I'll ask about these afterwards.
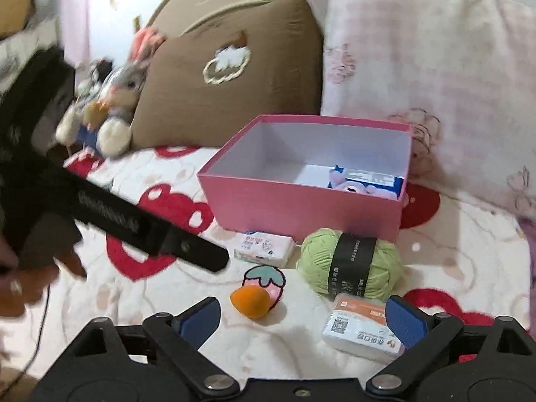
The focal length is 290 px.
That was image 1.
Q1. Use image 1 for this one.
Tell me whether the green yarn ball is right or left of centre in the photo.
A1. right

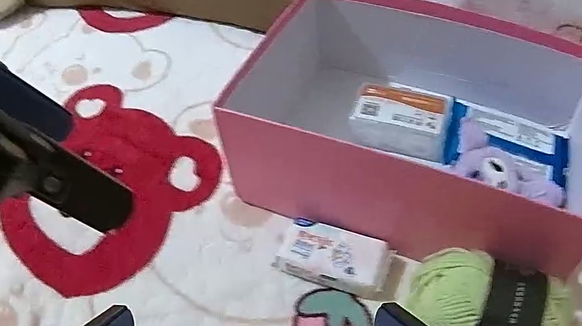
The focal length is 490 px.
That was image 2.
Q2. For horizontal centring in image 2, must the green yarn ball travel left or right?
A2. left

